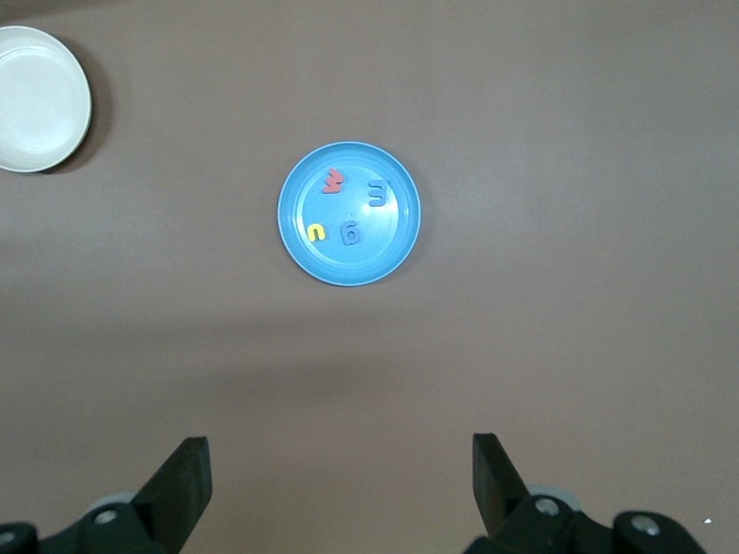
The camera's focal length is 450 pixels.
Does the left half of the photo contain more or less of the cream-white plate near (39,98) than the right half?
More
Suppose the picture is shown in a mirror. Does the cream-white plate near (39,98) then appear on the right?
Yes
